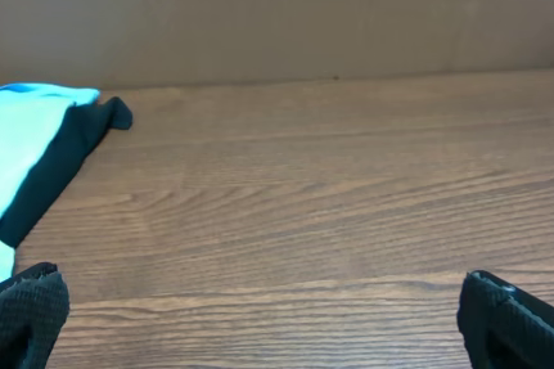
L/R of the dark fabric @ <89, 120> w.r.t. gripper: left
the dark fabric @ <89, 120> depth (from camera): 48.2 cm
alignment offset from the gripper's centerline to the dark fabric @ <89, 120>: 20.2 cm to the left / 12.1 cm down
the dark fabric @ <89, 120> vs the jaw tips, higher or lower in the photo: higher
